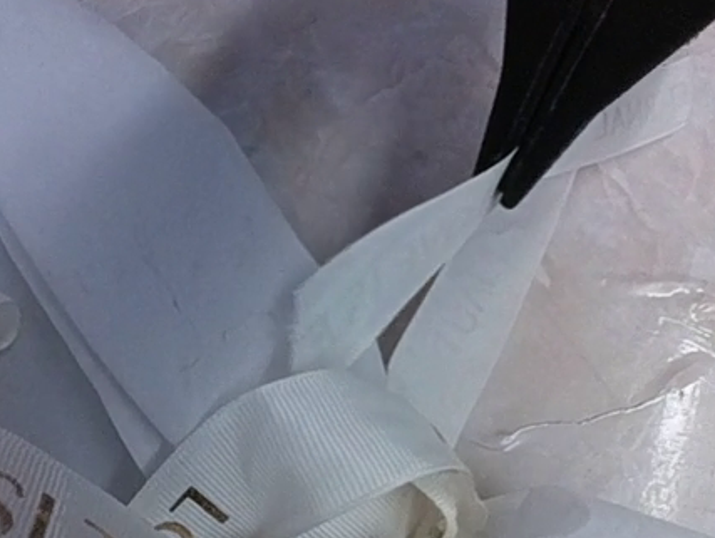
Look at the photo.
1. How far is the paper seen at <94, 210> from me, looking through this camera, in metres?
Depth: 0.108 m.
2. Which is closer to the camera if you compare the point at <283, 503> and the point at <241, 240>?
It's the point at <283, 503>.
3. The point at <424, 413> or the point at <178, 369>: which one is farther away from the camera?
The farther one is the point at <424, 413>.
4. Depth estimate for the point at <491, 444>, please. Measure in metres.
That's 0.157 m.
